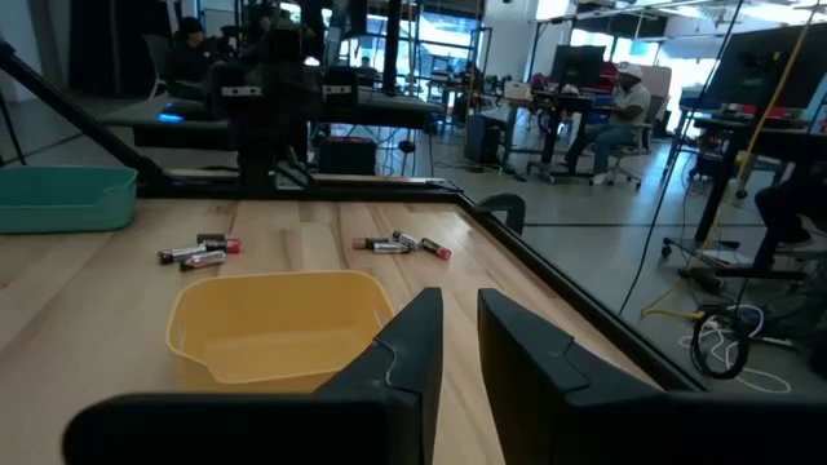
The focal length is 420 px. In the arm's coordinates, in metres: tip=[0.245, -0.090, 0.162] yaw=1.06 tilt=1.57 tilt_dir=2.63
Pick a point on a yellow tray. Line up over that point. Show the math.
Yellow tray: at (268, 331)
Spot straight below the gripper: below the picture
Error right in the picture ≈ -0.126 m
Error up in the picture ≈ 0.221 m
Picture right, in the arm's axes = (cos(yaw), sin(yaw)) = (cos(1.06), sin(1.06)) = (0.489, 0.872)
Picture up, in the arm's axes = (-sin(yaw), cos(yaw)) = (-0.872, 0.489)
Move = error right * picture right + error up * picture up = -0.126 * (0.489, 0.872) + 0.221 * (-0.872, 0.489) = (-0.254, -0.002) m
Target = tip + move = (0.245, -0.090) + (-0.254, -0.002) = (-0.009, -0.092) m
Distance to move = sqrt((-0.254)^2 + (-0.002)^2) = 0.254 m
Already lined up (within 0.02 m)? 0.254 >= 0.02, so no
